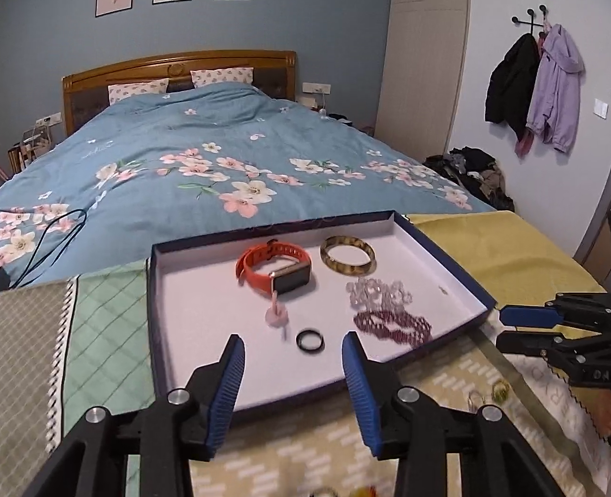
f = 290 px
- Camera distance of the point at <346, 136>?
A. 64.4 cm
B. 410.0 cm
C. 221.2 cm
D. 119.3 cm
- D
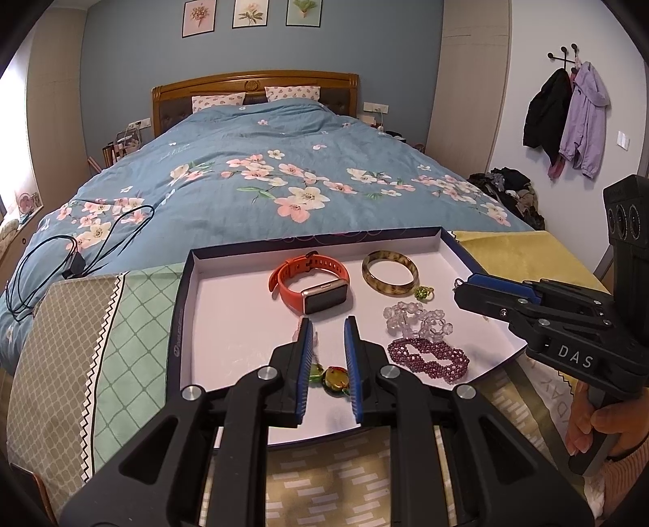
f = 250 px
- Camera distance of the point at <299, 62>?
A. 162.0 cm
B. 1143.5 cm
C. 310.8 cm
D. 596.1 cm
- A
